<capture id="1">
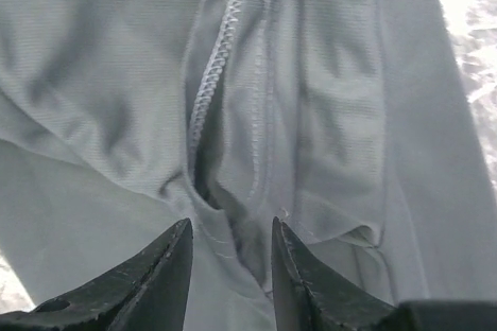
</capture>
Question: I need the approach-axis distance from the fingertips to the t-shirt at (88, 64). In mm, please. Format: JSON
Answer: {"result_mm": 59}

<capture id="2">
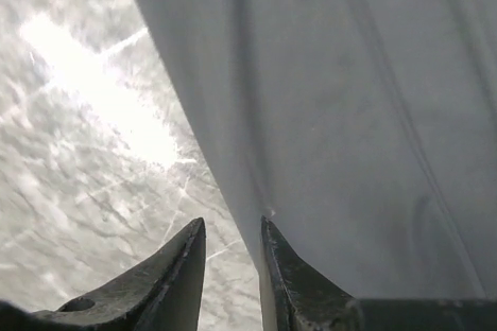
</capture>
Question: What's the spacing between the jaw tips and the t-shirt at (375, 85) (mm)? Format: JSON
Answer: {"result_mm": 132}

